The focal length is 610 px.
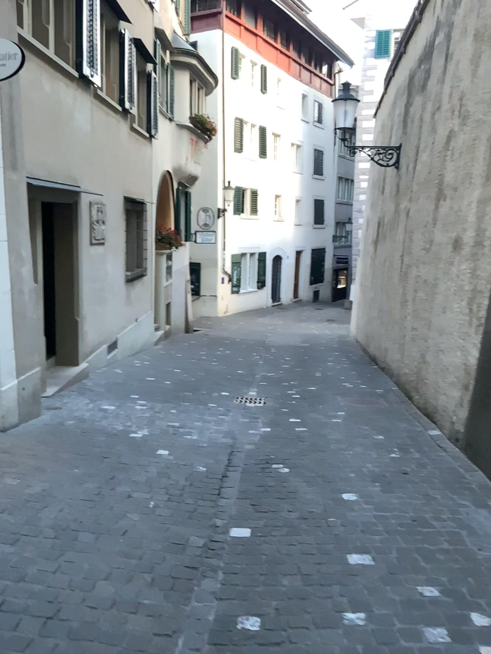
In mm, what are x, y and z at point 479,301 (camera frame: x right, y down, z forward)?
(1715, -186, 4501)

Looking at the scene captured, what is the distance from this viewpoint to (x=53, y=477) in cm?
378

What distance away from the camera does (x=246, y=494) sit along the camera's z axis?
371 cm

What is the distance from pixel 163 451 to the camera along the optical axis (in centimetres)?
452

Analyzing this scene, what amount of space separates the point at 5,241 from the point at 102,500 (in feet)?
7.75

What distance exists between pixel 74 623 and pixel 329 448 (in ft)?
8.96

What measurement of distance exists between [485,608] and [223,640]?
40.8 inches

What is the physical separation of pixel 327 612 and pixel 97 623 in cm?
87

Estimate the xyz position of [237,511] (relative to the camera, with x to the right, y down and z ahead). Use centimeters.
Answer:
(-4, 102, 343)

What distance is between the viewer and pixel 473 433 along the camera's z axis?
4.37 m

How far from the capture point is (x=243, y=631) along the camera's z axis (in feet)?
7.46

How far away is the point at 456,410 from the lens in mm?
4655

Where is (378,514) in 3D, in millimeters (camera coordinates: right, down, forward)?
(728, 1023, 3395)

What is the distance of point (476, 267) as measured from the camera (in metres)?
4.65

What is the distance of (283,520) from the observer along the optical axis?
3.32 m

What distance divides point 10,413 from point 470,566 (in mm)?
3471

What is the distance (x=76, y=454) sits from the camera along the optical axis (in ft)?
14.0
